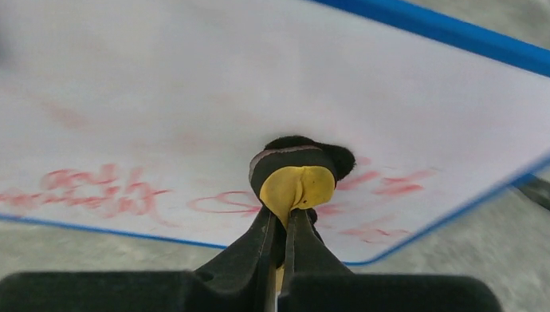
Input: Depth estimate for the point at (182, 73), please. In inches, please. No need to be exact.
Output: 5 in.
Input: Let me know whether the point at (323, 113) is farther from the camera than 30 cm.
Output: No.
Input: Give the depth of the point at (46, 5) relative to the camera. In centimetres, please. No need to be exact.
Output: 10 cm.
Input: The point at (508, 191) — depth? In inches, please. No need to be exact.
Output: 12 in.
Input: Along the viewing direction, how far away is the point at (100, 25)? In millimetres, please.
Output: 105 mm.
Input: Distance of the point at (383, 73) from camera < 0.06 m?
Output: No.
